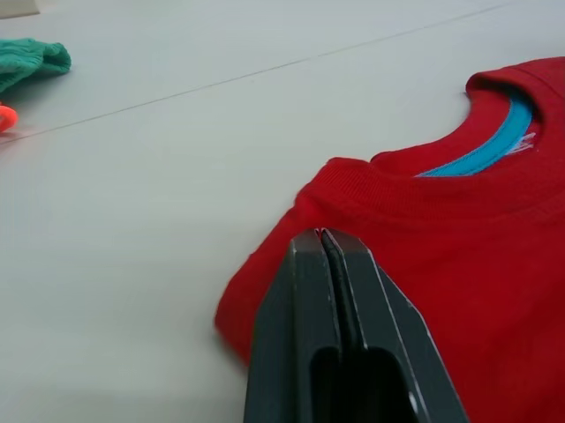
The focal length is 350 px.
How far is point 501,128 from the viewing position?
0.499ft

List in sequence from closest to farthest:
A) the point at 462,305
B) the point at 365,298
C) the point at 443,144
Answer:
the point at 365,298 → the point at 462,305 → the point at 443,144

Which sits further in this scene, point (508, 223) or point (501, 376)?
point (508, 223)

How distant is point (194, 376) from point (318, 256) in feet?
0.17

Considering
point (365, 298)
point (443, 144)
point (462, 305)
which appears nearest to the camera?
point (365, 298)

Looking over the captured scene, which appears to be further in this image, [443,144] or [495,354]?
[443,144]

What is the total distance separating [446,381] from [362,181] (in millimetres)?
79

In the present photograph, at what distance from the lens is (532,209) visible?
11.7 centimetres

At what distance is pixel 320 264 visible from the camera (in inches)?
2.74

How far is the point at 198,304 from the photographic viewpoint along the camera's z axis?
10.7cm

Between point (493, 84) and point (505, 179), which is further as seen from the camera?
point (493, 84)

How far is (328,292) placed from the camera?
0.06 metres

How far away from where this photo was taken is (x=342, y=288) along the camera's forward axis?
6.5 centimetres

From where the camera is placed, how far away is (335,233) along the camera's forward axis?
88 mm

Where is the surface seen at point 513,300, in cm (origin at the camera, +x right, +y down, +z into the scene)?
(6.2, 2.4, 9.3)

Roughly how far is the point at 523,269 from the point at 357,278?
6.7cm

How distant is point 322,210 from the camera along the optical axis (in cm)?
11.7

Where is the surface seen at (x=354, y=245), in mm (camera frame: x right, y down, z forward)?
(16, 8, 76)

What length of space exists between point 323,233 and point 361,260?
2.1 cm

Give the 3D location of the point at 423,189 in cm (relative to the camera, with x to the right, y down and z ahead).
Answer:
(4.9, -0.7, 12.0)

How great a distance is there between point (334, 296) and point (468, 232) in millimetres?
68

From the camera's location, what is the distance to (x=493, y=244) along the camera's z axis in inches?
4.22

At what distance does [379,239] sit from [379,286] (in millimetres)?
46
